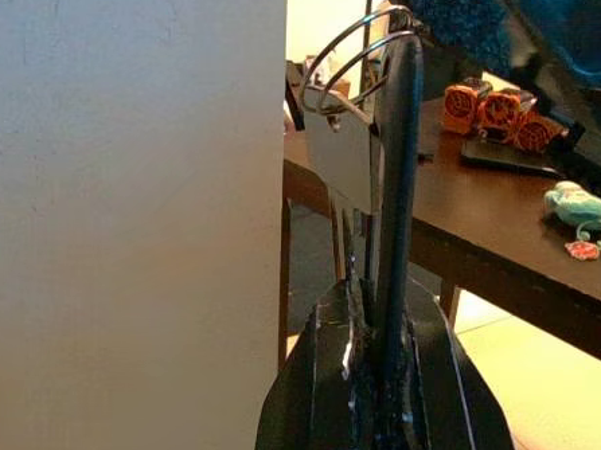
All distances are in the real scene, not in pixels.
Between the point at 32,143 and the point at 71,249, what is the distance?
136 mm

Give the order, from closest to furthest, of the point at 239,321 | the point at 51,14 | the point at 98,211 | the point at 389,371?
1. the point at 389,371
2. the point at 51,14
3. the point at 98,211
4. the point at 239,321

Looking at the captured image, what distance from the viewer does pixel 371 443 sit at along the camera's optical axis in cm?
7.1

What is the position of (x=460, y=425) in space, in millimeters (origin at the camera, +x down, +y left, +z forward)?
(26, -21, 72)

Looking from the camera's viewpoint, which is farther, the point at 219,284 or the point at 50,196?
the point at 219,284

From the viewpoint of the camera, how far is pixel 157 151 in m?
0.642

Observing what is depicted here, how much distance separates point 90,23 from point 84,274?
0.965ft

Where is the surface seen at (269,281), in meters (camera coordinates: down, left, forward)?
(0.082, 0.043, 0.805)

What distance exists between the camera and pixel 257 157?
0.712 meters

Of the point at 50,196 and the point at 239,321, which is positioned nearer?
the point at 50,196

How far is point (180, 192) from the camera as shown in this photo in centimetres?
68.0

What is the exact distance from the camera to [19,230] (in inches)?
23.88

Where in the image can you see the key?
[340, 151]

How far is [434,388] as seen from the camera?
2.98 inches

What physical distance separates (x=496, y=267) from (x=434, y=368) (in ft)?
1.867

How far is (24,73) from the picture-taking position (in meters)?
0.539

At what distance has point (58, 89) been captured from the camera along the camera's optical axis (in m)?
0.561

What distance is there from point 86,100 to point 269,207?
0.914ft
